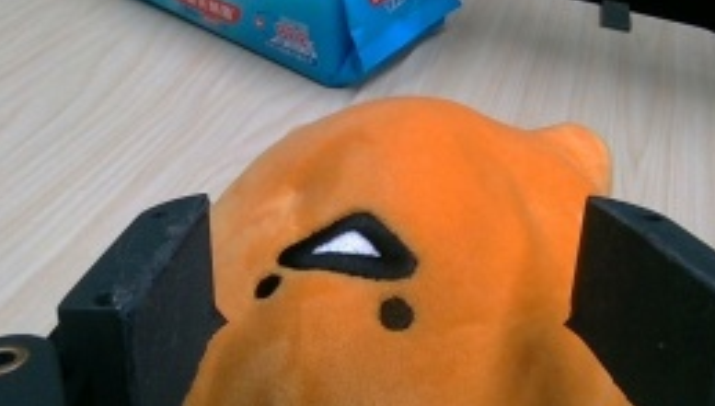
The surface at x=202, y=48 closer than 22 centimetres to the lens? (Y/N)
N.

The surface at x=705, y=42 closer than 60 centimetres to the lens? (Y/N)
Y.

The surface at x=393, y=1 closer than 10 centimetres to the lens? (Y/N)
N.

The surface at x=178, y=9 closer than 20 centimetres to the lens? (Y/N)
N.

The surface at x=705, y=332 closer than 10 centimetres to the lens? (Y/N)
Y.

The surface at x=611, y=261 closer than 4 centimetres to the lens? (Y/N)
N.

